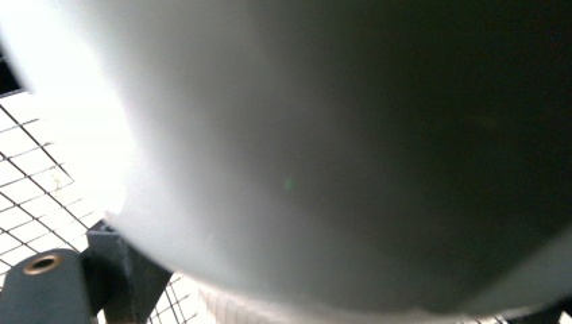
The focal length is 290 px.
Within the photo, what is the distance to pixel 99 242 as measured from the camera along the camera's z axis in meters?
0.064

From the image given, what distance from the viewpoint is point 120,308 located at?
0.068m

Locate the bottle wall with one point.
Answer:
[337,155]

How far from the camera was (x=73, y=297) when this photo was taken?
0.174 ft

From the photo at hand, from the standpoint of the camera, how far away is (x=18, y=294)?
5.3 centimetres

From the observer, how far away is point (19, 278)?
5.6cm

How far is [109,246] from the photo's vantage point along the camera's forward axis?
64mm

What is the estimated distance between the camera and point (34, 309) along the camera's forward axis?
0.166ft

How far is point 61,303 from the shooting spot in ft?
0.170
